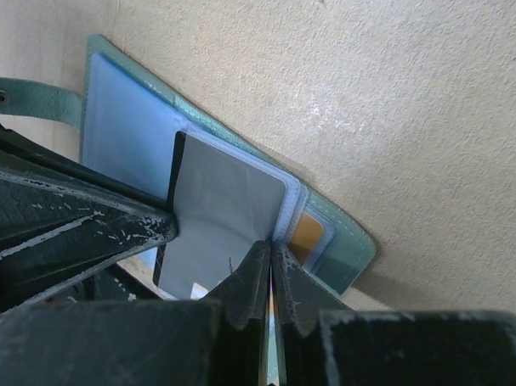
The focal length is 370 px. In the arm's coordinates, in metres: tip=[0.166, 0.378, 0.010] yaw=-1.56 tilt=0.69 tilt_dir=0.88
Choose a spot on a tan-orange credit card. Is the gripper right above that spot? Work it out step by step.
Tan-orange credit card: pixel (310, 231)
Going straight down, the gripper lands at: (285, 243)
Gap right in the picture ≈ 0.013 m
Gap up in the picture ≈ 0.012 m
Picture right, in the arm's axes = (cos(yaw), sin(yaw)) = (cos(-1.56), sin(-1.56)) = (0.011, -1.000)
Picture up, in the arm's axes = (-sin(yaw), cos(yaw)) = (1.000, 0.011)
Move = gap right × picture right + gap up × picture up = 0.013 × (0.011, -1.000) + 0.012 × (1.000, 0.011) = (0.012, -0.013) m
Target = tip + move = (0.166, 0.378) + (0.012, -0.013) = (0.178, 0.365) m
Distance to move = √(0.012² + (-0.013)²) = 0.018 m
Lined up (within 0.02 m)? 0.018 < 0.02, so yes
